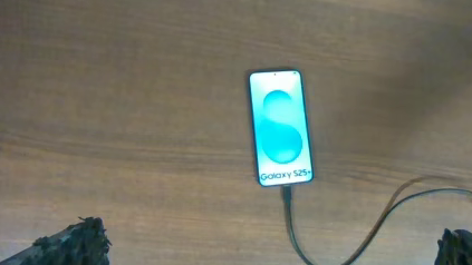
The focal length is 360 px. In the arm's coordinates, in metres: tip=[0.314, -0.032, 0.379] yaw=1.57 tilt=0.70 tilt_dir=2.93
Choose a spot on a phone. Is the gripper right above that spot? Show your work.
Phone: pixel (282, 145)
Going straight down, the gripper lands at: (224, 209)
Error right in the picture ≈ 0.075 m
Error up in the picture ≈ 0.086 m
Picture right, in the arm's axes = (cos(yaw), sin(yaw)) = (cos(1.57), sin(1.57)) = (0.001, 1.000)
Picture up, in the arm's axes = (-sin(yaw), cos(yaw)) = (-1.000, 0.001)
Move = error right * picture right + error up * picture up = 0.075 * (0.001, 1.000) + 0.086 * (-1.000, 0.001) = (-0.086, 0.075) m
New position = tip + move = (0.314, -0.032) + (-0.086, 0.075) = (0.228, 0.043) m
Length of the move = sqrt((-0.086)^2 + 0.075^2) = 0.114 m
Lined up (within 0.02 m)? 0.114 >= 0.02, so no
